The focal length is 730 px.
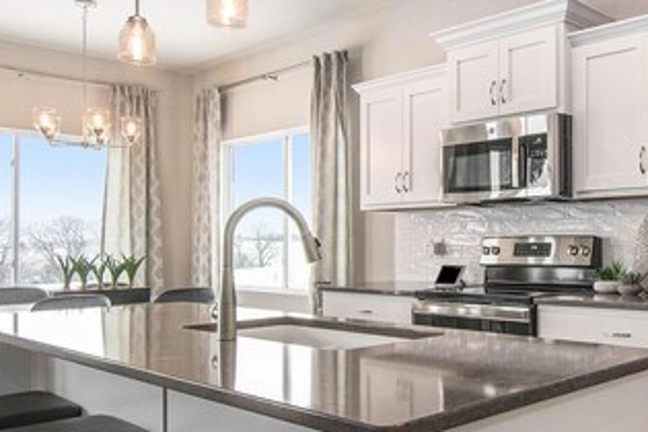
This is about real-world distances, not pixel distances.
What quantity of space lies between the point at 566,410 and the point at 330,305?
11.1 feet

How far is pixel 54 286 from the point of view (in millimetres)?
6599

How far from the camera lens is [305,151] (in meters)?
6.10

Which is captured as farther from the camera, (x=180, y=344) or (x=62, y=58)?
(x=62, y=58)

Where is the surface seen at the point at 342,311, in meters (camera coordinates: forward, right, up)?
(4.59, 0.13, -0.60)

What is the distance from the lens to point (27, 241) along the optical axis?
21.4 ft

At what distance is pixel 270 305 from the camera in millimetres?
6301

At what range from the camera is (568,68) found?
3.50 m

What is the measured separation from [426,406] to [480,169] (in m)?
2.88

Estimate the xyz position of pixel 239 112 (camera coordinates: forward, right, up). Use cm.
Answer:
(669, -71, 91)

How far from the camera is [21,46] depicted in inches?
254

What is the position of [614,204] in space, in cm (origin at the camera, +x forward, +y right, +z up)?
(361, 151, 6)

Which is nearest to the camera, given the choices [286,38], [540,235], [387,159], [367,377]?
[367,377]

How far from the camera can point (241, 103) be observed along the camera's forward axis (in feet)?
21.9

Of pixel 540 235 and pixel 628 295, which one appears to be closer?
pixel 628 295

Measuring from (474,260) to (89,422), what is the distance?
2.75 metres

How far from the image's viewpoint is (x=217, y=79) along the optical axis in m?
7.03

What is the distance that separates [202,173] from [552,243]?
3.82m

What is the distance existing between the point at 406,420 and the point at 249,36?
531 centimetres

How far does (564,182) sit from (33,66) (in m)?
4.74

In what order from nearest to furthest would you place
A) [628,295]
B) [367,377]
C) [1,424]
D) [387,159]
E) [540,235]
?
1. [367,377]
2. [1,424]
3. [628,295]
4. [540,235]
5. [387,159]

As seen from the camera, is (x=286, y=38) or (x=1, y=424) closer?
(x=1, y=424)

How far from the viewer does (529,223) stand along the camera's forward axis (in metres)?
4.06
